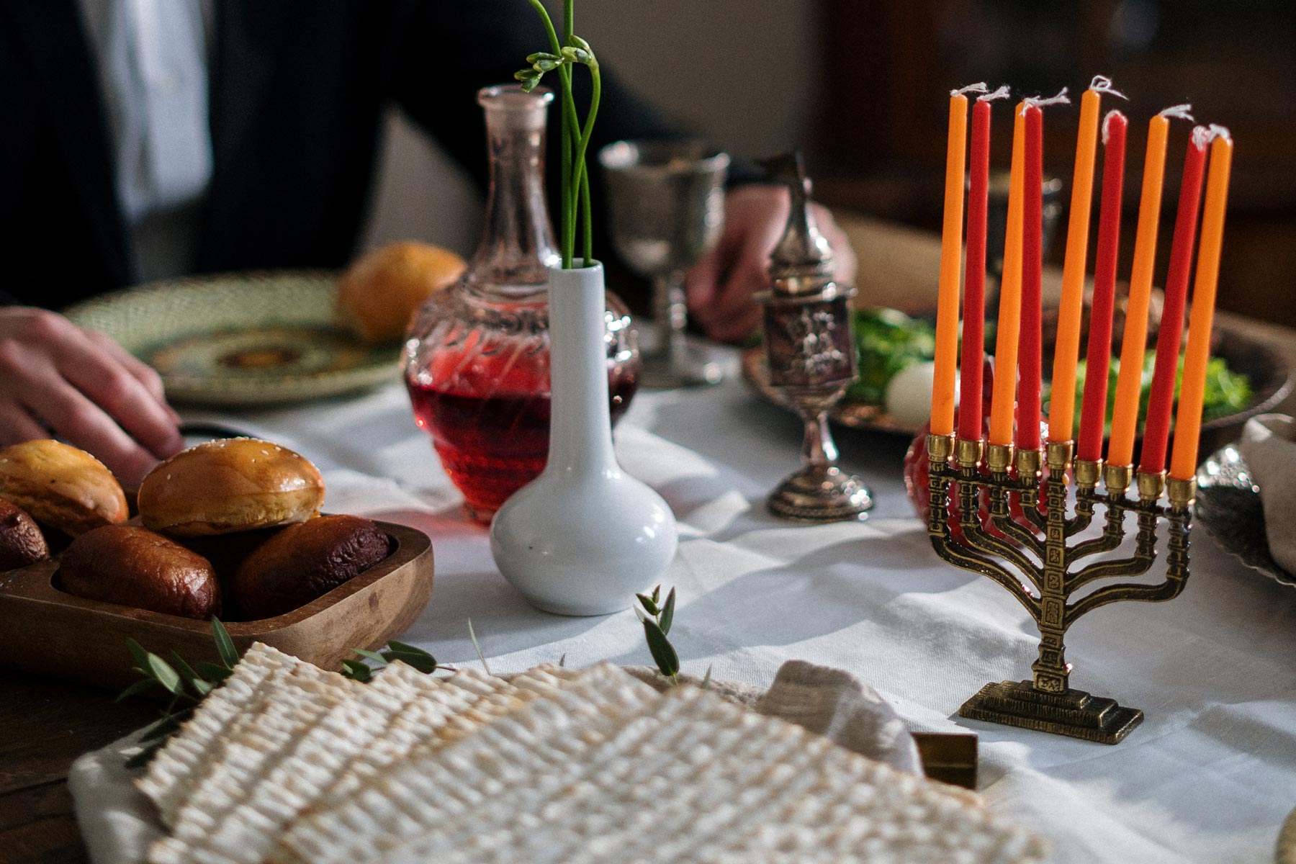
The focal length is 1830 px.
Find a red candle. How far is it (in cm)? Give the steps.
Position in the image: (1103, 288)
Edges: (1090, 459), (1119, 111)
Size in the image = sqrt((1119 - 1090)^2 + (459 - 111)^2) = 349 px
Physical size: about 13.8 cm
Depth = focal length * physical size / size in the image = 1830 * 13.8 / 349 = 72.4 cm
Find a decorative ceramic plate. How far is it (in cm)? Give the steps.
Position in the image: (241, 338)
Edges: (68, 315), (397, 356)
Size in the image = sqrt((397 - 68)^2 + (356 - 315)^2) = 332 px
Physical size: about 23.4 cm
Depth = focal length * physical size / size in the image = 1830 * 23.4 / 332 = 129.0 cm
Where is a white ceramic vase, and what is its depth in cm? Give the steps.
Position in the image: (581, 481)
Edges: (576, 268), (586, 613)
Size in the image = sqrt((586 - 576)^2 + (613 - 268)^2) = 345 px
Physical size: about 16.1 cm
Depth = focal length * physical size / size in the image = 1830 * 16.1 / 345 = 85.4 cm
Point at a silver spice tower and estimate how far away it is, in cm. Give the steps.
Position in the image: (809, 355)
Edges: (793, 153), (824, 521)
Size in the image = sqrt((824 - 793)^2 + (521 - 153)^2) = 369 px
Physical size: about 19.7 cm
Depth = focal length * physical size / size in the image = 1830 * 19.7 / 369 = 97.7 cm
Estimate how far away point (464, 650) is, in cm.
83.8
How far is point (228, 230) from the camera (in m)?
1.697
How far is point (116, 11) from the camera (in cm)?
162.8
